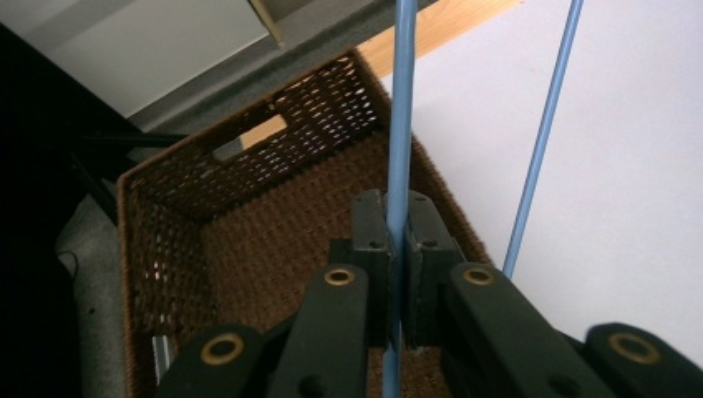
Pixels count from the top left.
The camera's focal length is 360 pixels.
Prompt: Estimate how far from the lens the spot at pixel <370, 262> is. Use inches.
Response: Its depth is about 3.2 inches.

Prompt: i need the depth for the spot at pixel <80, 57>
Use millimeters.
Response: It's 1162 millimeters away.

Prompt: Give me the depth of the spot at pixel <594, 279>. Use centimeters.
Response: Looks like 29.6 centimeters.

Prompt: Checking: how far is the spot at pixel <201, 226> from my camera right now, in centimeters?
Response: 43.1 centimeters, roughly.

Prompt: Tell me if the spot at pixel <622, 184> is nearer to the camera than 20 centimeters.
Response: No

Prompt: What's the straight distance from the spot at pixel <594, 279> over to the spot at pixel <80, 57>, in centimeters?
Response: About 148.7 centimeters apart.

